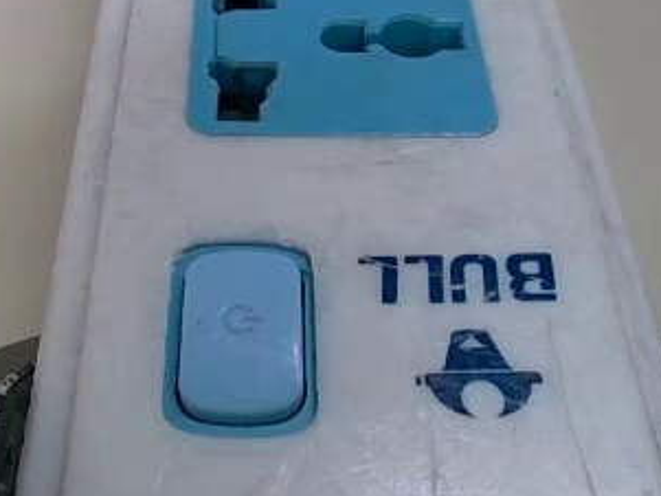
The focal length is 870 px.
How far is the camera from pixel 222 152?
0.088 metres

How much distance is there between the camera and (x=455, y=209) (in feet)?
0.281

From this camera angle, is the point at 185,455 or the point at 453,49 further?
the point at 453,49

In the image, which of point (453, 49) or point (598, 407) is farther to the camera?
point (453, 49)

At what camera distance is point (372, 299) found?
7.9cm

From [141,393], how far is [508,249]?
36 millimetres

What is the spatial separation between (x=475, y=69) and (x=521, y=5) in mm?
14

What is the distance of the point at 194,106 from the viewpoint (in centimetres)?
9.2

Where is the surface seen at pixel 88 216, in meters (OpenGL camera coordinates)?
(-0.024, 0.003, -0.083)

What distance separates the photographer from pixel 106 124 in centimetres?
9.1

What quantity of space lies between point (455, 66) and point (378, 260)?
0.029 metres

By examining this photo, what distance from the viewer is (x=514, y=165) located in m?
0.090

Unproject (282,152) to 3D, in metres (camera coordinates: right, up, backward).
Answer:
(-0.005, 0.010, -0.089)

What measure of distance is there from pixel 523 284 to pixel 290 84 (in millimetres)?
34

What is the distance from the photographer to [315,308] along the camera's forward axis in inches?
3.08

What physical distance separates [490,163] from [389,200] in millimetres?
12

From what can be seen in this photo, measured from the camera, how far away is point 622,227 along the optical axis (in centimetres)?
8.7

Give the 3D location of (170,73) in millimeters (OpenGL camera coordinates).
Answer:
(-18, 19, -95)

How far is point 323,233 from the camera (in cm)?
8.3
